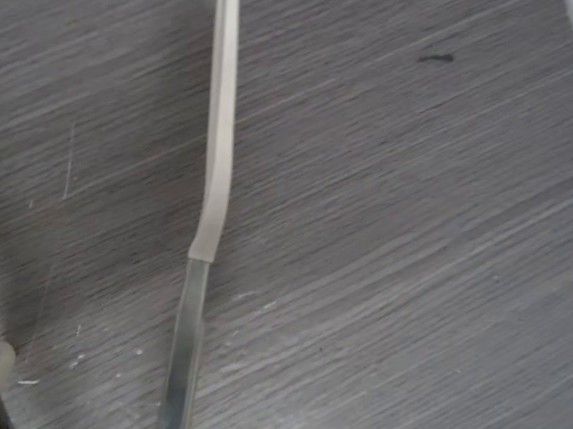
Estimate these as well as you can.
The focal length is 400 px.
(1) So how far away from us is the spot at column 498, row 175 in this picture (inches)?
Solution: Approx. 8.1 inches.
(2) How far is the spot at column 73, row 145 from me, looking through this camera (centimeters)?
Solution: Approx. 14.7 centimeters.
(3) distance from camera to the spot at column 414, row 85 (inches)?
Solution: Approx. 7.7 inches.
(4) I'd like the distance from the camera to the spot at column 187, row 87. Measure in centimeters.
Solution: Approx. 16.3 centimeters.
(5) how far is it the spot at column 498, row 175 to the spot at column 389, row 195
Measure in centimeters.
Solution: Approx. 5.3 centimeters.
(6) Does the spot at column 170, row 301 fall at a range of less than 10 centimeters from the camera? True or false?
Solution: False.
